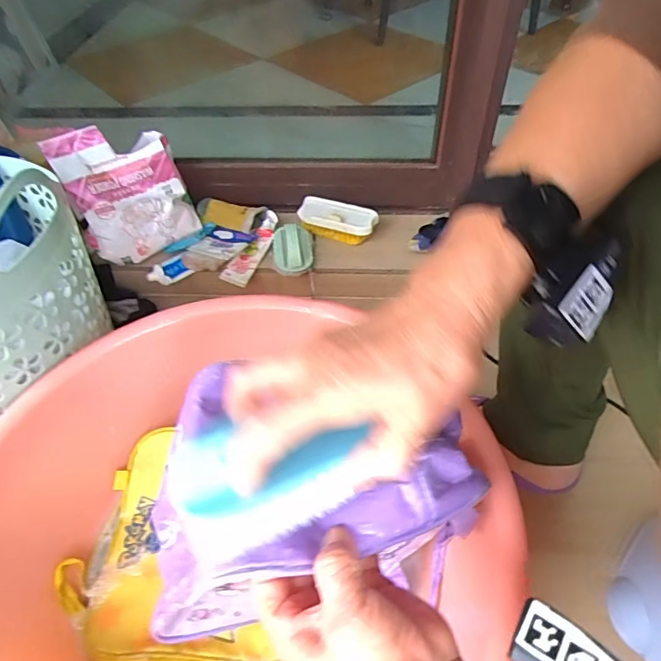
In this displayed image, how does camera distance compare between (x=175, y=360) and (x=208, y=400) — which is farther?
(x=175, y=360)

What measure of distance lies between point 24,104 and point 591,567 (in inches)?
56.49

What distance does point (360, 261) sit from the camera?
2.516ft

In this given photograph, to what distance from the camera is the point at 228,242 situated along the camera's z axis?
77.1cm

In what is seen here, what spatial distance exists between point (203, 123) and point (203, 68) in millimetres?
343

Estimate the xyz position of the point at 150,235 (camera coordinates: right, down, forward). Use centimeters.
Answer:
(-29.0, -15.3, 76.0)

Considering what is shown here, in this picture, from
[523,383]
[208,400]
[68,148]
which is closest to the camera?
[208,400]

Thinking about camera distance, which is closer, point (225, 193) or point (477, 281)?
point (477, 281)

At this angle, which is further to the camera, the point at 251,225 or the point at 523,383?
the point at 251,225

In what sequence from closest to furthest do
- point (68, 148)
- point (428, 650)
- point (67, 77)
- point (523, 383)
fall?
point (428, 650) → point (523, 383) → point (68, 148) → point (67, 77)

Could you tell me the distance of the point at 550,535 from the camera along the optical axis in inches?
21.18

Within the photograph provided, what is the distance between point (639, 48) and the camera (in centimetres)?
24.4

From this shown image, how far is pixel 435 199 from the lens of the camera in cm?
80.8

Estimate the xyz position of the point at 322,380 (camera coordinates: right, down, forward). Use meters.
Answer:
(-0.004, 0.025, 0.234)

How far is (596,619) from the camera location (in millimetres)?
487

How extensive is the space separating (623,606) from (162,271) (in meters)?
0.737

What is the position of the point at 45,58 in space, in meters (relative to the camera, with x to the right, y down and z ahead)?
(-0.739, -0.706, 1.222)

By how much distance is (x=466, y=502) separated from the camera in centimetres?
31.4

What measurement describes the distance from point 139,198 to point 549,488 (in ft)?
2.342

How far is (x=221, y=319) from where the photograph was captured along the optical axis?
56.2 centimetres

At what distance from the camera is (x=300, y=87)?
116.5 cm

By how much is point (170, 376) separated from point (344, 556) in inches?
15.26

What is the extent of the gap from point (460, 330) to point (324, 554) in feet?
0.463
